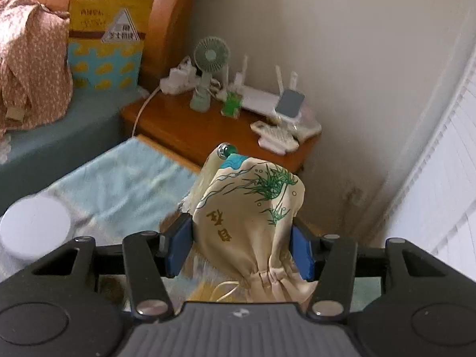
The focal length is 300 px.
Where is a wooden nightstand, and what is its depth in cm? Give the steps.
Location: (192, 133)
Edges: (144, 109), (302, 166)
Apparent span = sqrt((302 - 144)^2 + (166 - 109)^2) = 168 px
Physical span ≈ 45.3 cm
Depth = focal length * physical span / apparent span = 300 * 45.3 / 168 = 80.9 cm
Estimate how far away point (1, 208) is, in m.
0.549
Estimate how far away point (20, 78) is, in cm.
63.7
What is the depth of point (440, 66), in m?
0.696
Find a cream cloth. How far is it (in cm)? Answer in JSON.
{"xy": [247, 207], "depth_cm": 13.1}
